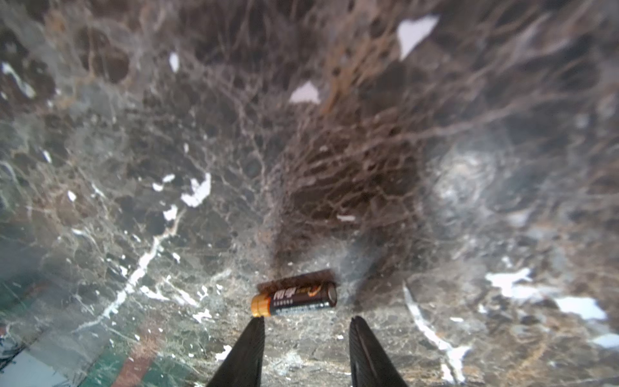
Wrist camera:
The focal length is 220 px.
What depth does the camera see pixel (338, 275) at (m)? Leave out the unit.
0.093
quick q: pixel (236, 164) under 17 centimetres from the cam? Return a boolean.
True
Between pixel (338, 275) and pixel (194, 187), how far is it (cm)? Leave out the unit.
6.9
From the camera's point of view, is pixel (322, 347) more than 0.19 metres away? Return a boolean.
False
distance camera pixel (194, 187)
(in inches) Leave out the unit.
3.5
